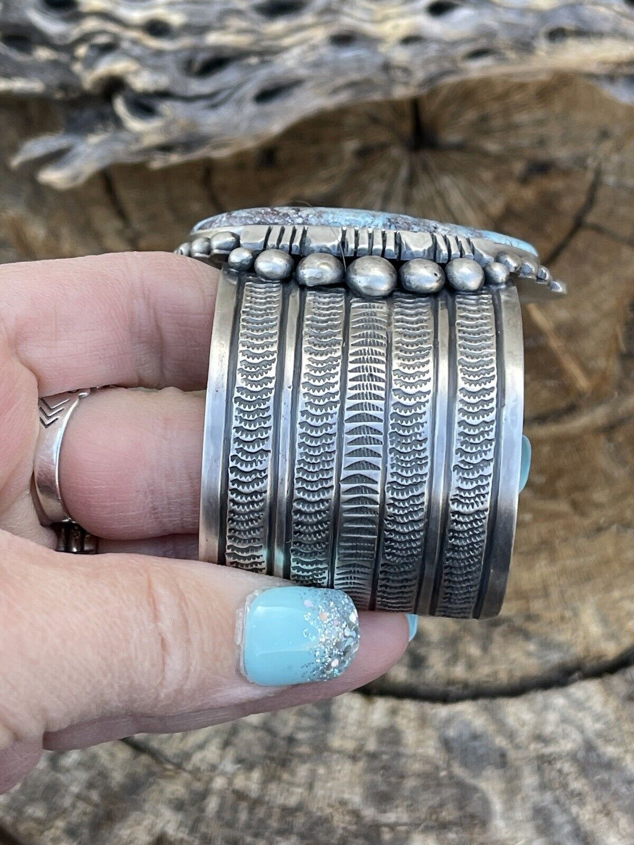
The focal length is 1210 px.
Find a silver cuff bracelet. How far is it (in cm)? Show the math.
Location: (366, 404)
Edge pixels: (339, 211), (397, 610)
Span in the image = √((397 − 339)² + (610 − 211)²) = 403 px
True span ≈ 5.2 cm
Depth = focal length × true span / span in the image = 1210 × 5.2 / 403 = 15.6 cm
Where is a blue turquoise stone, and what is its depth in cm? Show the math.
Location: (349, 221)
Edge pixels: (197, 223), (534, 249)
Span in the image = √((534 − 197)² + (249 − 223)²) = 338 px
True span ≈ 4.8 cm
Depth = focal length × true span / span in the image = 1210 × 4.8 / 338 = 17.2 cm
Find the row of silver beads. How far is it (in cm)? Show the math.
Location: (357, 270)
Edge pixels: (179, 252), (537, 272)
Span in the image = √((537 − 179)² + (272 − 252)²) = 359 px
True span ≈ 4.8 cm
Depth = focal length × true span / span in the image = 1210 × 4.8 / 359 = 16.2 cm
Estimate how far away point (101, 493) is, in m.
0.167
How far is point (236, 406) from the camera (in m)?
0.154
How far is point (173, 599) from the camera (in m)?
0.148
